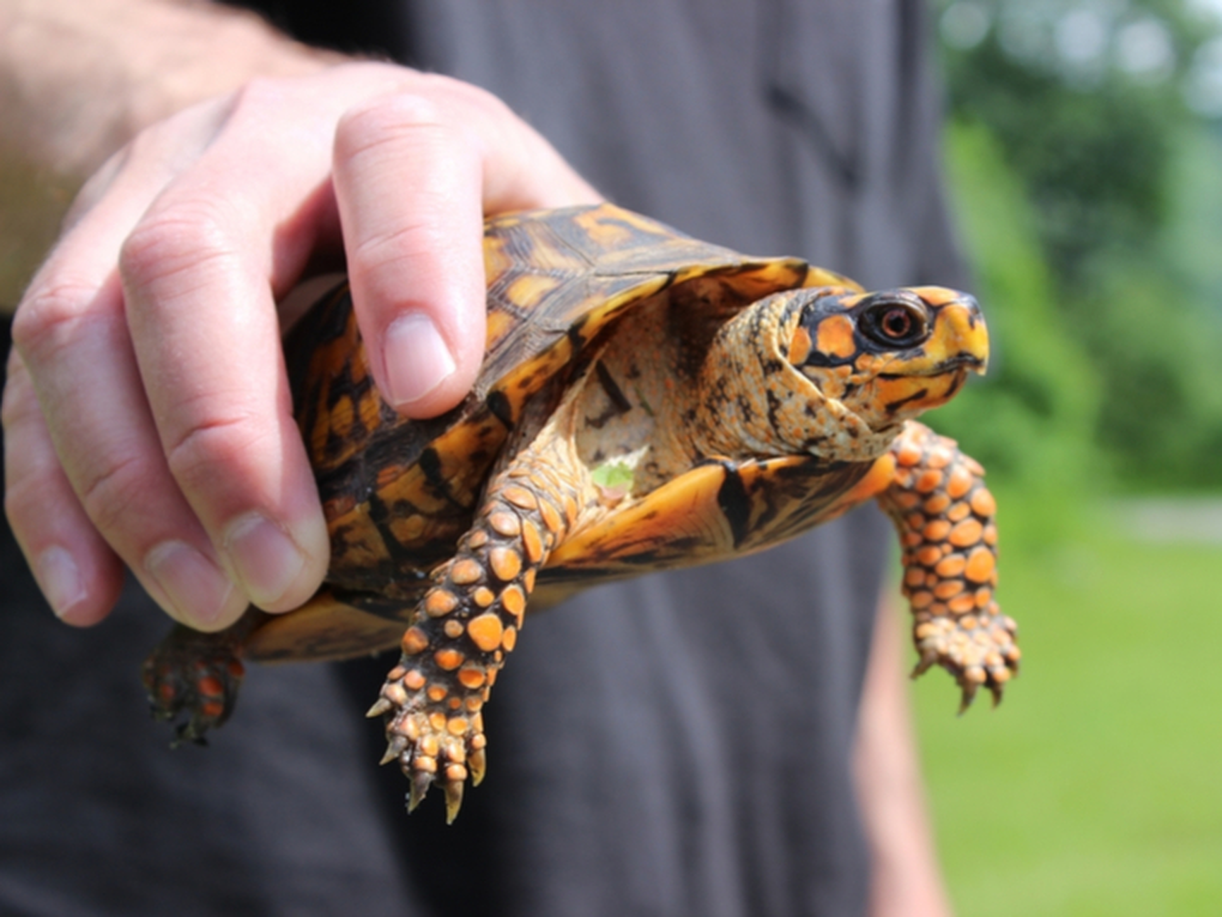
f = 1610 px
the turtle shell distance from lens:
0.240m
